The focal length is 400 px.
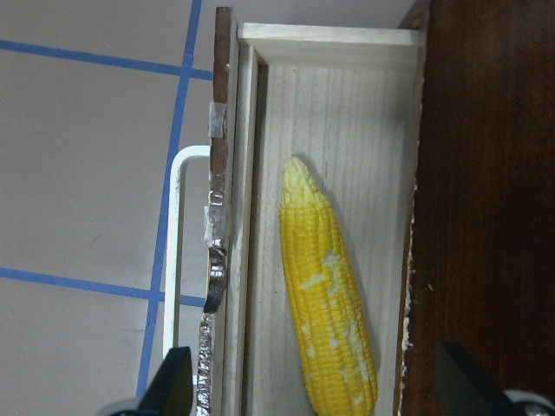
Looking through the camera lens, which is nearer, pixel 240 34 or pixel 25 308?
pixel 240 34

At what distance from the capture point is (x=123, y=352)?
1.451ft

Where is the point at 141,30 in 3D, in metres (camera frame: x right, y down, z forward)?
(-0.154, -0.195, 0.442)

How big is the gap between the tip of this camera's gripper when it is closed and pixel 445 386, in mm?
50

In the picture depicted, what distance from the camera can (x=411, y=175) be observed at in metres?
0.23

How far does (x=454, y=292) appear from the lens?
8.66 inches

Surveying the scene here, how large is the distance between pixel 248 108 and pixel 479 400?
21.7 centimetres

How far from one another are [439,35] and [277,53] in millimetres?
109

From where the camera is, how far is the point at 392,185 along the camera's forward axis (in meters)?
0.30

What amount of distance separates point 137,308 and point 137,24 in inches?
12.36

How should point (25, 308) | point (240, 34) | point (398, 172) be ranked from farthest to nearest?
point (25, 308), point (398, 172), point (240, 34)

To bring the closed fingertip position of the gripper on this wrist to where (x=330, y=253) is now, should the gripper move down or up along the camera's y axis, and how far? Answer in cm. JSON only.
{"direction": "up", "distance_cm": 2.7}

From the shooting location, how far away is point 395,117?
0.986 feet

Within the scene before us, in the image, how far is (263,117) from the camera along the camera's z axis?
0.988 feet

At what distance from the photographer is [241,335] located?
0.946ft

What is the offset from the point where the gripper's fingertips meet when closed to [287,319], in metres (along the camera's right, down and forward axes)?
(-0.007, 0.026, 0.141)

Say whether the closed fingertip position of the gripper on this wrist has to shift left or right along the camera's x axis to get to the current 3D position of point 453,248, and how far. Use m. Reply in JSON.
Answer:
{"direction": "right", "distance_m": 0.083}

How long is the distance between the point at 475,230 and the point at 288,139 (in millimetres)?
145

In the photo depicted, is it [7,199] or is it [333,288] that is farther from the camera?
[7,199]

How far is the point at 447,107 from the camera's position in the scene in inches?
8.65

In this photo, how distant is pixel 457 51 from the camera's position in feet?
0.72

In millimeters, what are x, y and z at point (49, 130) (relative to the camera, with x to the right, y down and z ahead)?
(-256, -85, 443)

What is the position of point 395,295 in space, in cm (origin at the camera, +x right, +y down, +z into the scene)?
(8.5, 6.6, 30.0)

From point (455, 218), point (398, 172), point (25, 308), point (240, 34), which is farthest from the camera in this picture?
point (25, 308)

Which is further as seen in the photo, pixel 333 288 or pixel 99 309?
pixel 99 309

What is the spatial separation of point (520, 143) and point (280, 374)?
0.734 feet

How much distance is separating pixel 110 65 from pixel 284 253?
31.5 centimetres
